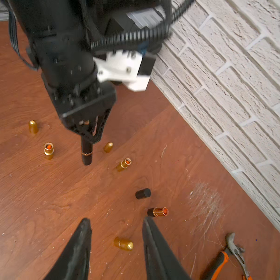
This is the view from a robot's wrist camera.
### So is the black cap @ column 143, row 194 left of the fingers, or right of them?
Right.

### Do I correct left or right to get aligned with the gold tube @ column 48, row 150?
Left.

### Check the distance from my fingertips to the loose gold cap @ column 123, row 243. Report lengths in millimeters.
266 millimeters.

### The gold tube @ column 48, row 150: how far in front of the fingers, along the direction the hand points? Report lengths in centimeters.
22.9 centimeters.

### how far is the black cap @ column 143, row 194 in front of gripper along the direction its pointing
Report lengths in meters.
0.228 meters.

